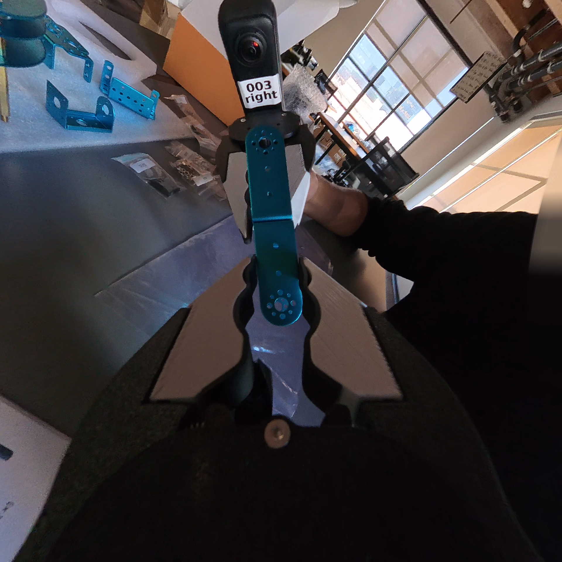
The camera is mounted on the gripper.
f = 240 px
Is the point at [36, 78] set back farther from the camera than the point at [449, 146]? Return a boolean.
false

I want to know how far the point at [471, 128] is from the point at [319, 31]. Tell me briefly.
Approximately 3.61 m.

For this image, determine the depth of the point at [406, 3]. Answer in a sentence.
That's 4.32 m.

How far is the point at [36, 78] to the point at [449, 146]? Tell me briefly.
Approximately 6.40 m.

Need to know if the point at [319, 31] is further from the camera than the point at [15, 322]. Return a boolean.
true

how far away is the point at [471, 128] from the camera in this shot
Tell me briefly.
Maybe 4.56 m.

